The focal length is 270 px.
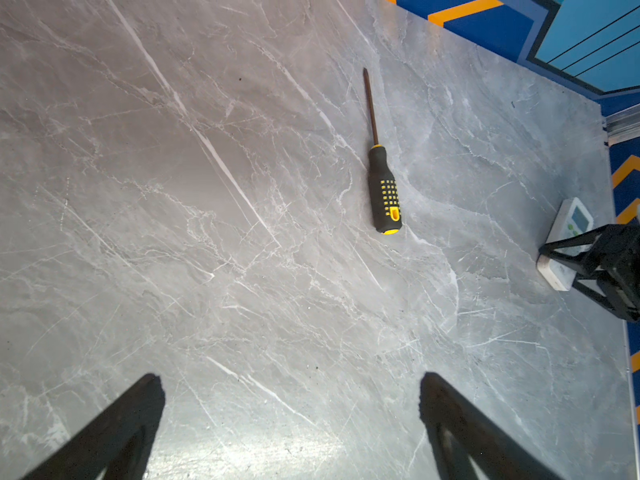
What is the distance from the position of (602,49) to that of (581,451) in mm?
556

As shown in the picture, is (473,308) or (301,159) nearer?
(301,159)

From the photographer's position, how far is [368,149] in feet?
1.071

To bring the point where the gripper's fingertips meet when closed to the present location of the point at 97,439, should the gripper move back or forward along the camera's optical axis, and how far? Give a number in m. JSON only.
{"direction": "back", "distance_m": 0.032}

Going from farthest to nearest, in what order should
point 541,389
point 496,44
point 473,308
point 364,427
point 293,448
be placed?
1. point 496,44
2. point 541,389
3. point 473,308
4. point 364,427
5. point 293,448

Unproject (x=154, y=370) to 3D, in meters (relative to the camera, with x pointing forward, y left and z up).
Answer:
(0.211, 0.138, -0.101)

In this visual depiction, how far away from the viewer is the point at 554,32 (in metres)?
0.425

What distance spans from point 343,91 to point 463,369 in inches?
13.59

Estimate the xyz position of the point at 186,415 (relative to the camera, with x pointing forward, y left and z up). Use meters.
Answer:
(0.218, 0.113, -0.138)

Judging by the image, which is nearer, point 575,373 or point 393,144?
point 393,144

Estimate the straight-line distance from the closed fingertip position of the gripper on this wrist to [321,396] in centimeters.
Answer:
20.0

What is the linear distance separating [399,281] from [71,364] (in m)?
0.315

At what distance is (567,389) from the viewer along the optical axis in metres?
0.431

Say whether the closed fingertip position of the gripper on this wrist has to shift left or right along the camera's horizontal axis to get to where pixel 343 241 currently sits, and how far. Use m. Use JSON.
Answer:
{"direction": "right", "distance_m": 0.035}

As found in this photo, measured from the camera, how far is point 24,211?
183 millimetres

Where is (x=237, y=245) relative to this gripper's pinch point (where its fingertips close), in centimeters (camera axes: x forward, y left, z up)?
(15.5, 6.9, 4.5)

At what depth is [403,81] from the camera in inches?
14.23

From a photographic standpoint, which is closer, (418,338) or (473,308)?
(418,338)

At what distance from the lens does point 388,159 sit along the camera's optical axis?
0.337 m

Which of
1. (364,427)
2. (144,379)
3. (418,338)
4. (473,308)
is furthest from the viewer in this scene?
(473,308)

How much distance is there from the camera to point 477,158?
40.5cm

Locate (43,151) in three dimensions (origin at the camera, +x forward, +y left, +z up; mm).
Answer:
(191, 221, 66)

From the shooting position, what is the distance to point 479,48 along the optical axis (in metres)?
0.434

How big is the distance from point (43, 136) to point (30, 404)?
191 millimetres

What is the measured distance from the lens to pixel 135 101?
0.732 ft

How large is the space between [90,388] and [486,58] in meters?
0.618

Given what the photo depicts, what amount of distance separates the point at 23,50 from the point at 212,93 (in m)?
0.148
